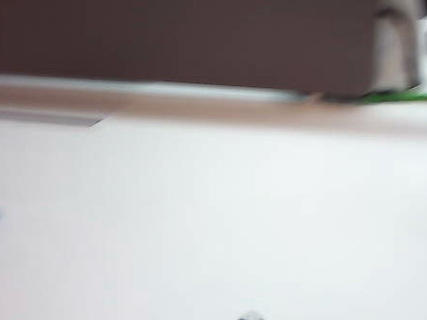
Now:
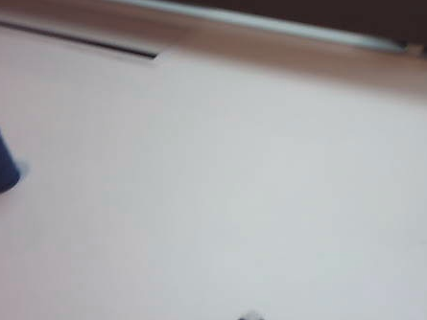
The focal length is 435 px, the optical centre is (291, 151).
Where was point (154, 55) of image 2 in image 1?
[95, 121]
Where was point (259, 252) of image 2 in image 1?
[205, 246]
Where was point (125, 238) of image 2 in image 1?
[93, 252]
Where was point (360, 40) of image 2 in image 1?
[270, 95]
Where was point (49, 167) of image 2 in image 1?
[16, 212]
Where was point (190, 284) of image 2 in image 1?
[153, 274]
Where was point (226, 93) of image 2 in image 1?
[164, 143]
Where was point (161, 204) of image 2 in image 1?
[120, 225]
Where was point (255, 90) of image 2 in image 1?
[188, 138]
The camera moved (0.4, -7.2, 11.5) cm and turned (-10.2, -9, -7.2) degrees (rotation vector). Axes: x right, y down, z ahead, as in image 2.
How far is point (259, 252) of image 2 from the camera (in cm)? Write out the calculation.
Match in image 1: (205, 246)
Lens distortion: small
Corrected for the turn = (205, 246) rotated by (10.2, 9, 7.2) degrees = (269, 159)
Parallax in y = 159 - 252 = -93 px
Pixels from centre = 159 - 151 = 8 px
Depth = (focal length * move down - pixels from centre * move ahead) / parallax = (435 * (-7.2) - 8 * 11.5) / (-93) = (-3132 - 92) / (-93) = -3224 / (-93) = 34.7 cm
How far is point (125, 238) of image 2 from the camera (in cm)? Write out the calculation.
Match in image 1: (93, 252)
Lens distortion: small
Corrected for the turn = (93, 252) rotated by (10.2, 9, 7.2) degrees = (168, 150)
Parallax in y = 150 - 238 = -88 px
Pixels from centre = 150 - 151 = -1 px
Depth = (focal length * move down - pixels from centre * move ahead) / parallax = (435 * (-7.2) - (-1) * 11.5) / (-88) = (-3132 - (-11.5)) / (-88) = -3120.5 / (-88) = 35.5 cm
